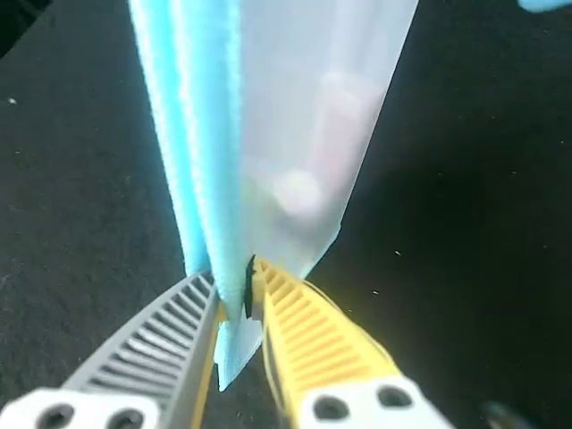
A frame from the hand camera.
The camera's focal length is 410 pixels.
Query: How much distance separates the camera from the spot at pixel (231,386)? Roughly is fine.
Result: About 26cm
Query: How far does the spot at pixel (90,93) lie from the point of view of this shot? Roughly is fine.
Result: About 39cm
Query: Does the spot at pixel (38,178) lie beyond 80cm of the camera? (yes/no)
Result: No
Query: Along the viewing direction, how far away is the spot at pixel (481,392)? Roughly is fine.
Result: About 21cm
